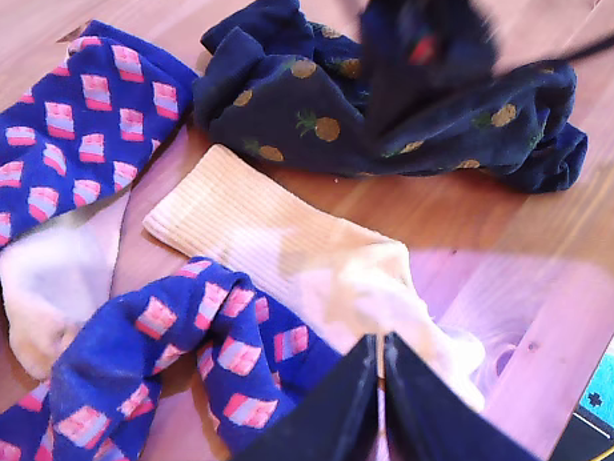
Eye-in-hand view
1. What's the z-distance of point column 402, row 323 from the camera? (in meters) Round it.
It's 0.30 m away.
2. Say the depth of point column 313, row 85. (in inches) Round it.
I'd say 14 in.
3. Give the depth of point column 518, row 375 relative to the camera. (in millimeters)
That's 332 mm.
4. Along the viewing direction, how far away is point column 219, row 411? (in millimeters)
The camera is 295 mm from point column 219, row 411.
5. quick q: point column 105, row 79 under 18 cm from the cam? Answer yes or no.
no
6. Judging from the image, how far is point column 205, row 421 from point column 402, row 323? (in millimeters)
Estimated: 113 mm.
